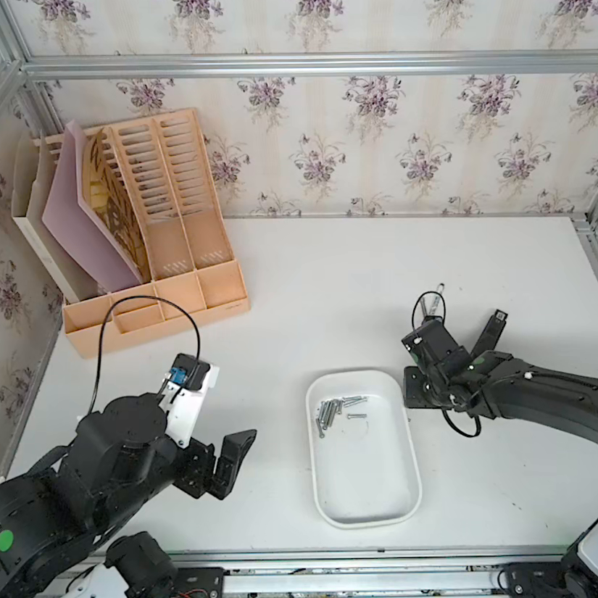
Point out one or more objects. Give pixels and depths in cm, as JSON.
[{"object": "black stapler", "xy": [497, 322], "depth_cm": 101.2}, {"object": "pink folder", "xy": [61, 209], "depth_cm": 83.9}, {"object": "beige desk file organizer", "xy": [154, 178], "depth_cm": 111.2}, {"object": "aluminium mounting rail", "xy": [317, 596], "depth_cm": 75.8}, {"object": "beige folder", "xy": [35, 160], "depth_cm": 88.6}]
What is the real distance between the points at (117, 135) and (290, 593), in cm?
84.3
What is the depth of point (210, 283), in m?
1.04
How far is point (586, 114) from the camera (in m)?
1.09
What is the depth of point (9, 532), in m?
0.42
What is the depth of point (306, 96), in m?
1.05
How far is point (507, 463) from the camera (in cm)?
87.2
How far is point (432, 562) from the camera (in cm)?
78.0
